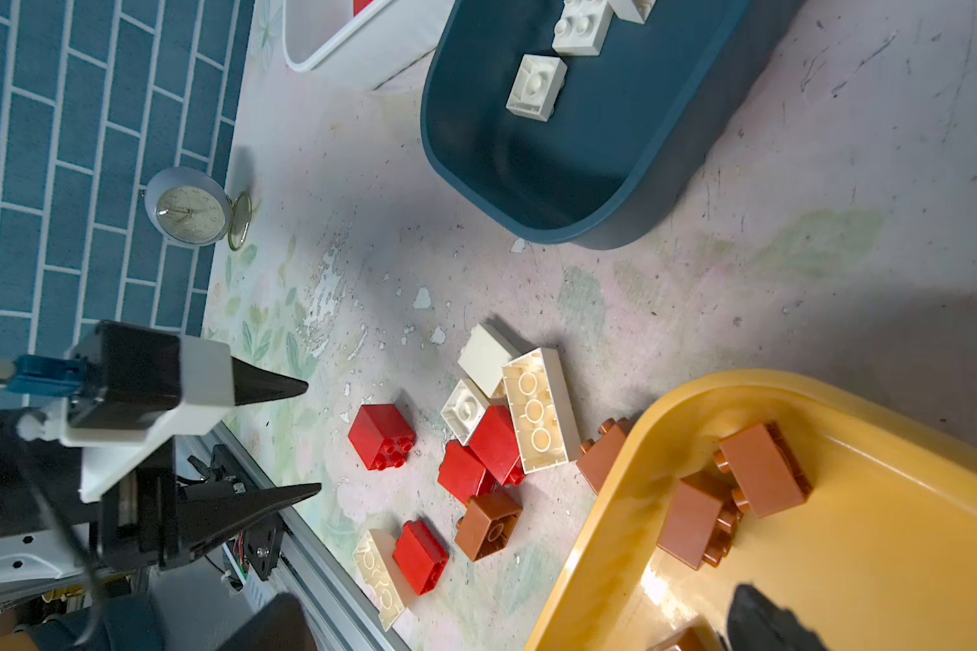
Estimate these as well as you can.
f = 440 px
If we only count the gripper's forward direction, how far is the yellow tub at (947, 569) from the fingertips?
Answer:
around 0.050m
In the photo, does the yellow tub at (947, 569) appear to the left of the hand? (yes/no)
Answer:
no
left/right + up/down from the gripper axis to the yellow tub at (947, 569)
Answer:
right 0.167m, then down 0.051m
